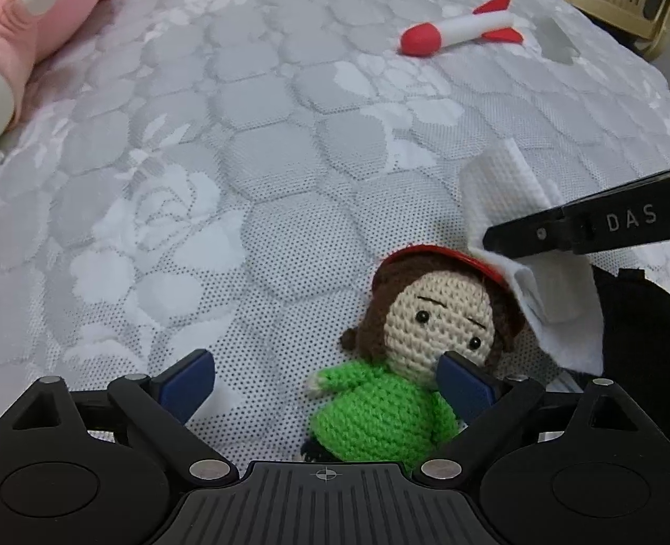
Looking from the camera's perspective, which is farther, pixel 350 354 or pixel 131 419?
pixel 350 354

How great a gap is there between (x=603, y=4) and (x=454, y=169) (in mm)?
795

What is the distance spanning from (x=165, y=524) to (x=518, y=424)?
0.237ft

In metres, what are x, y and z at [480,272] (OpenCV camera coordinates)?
(0.067, 0.000, 0.174)

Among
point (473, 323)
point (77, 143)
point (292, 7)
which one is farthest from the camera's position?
point (292, 7)

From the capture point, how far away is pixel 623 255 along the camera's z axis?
0.793 feet

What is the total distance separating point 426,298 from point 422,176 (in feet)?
0.452

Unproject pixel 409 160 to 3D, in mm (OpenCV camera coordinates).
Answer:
(54, -80, 272)

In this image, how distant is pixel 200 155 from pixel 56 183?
0.127 m

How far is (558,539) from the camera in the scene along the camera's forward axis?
0.042m

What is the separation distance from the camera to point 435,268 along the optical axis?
173 mm

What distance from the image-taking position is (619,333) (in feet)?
0.631

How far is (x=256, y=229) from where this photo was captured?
240 mm

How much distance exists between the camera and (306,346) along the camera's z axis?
20.9 cm

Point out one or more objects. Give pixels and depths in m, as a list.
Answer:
- black round container (651, 334): 0.183 m
- green crocheted doll (388, 387): 0.149 m

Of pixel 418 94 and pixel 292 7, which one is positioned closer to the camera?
pixel 418 94

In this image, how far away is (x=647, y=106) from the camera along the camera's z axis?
1.126 ft

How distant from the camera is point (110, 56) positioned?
336mm
